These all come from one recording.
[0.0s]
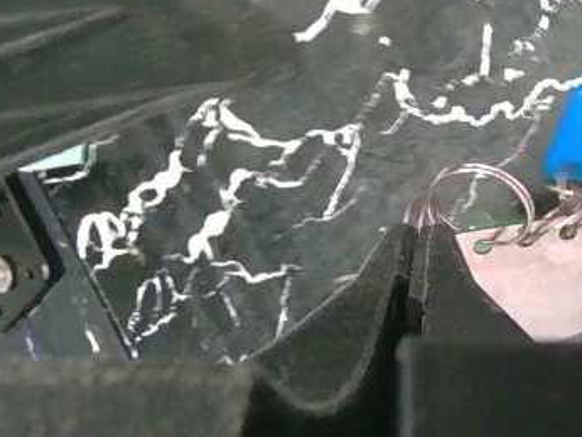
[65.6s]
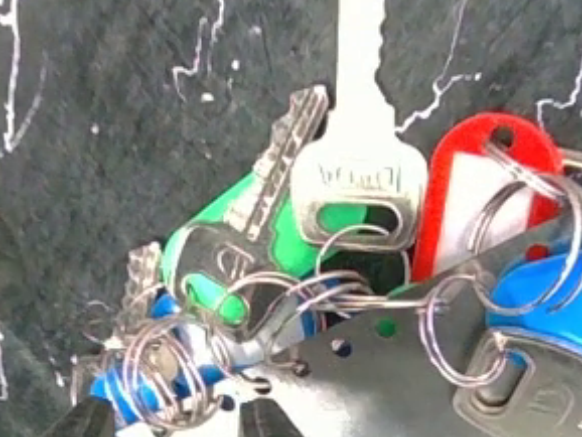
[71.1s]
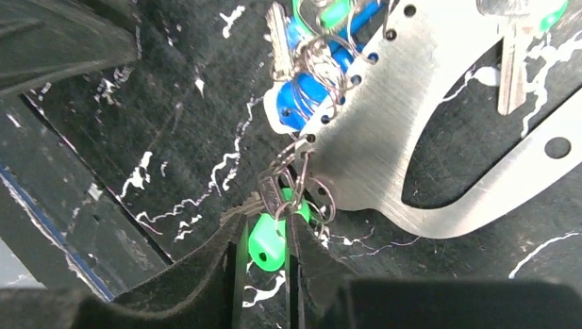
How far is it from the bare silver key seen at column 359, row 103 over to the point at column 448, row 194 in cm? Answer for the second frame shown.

2.3 centimetres

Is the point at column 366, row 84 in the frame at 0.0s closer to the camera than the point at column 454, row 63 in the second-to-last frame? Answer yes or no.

no

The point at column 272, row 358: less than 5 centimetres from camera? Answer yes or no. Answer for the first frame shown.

no

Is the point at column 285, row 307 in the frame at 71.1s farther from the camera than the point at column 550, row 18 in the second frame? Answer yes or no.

yes

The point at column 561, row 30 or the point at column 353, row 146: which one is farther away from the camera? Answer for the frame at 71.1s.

the point at column 353, row 146

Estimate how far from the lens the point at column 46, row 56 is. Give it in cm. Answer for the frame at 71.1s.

15.4 centimetres

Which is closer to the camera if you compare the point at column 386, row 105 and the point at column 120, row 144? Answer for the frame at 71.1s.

the point at column 386, row 105

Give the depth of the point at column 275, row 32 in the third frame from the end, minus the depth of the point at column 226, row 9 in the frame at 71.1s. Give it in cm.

-3.8 centimetres

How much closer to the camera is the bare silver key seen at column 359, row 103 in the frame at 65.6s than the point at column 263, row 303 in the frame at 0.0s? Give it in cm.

16.5 centimetres

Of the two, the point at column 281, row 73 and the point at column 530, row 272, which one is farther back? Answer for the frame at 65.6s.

the point at column 281, row 73

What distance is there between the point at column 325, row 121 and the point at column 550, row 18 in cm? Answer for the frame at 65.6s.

4.2 centimetres

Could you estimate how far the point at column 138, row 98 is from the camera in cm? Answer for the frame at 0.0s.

14.7 centimetres

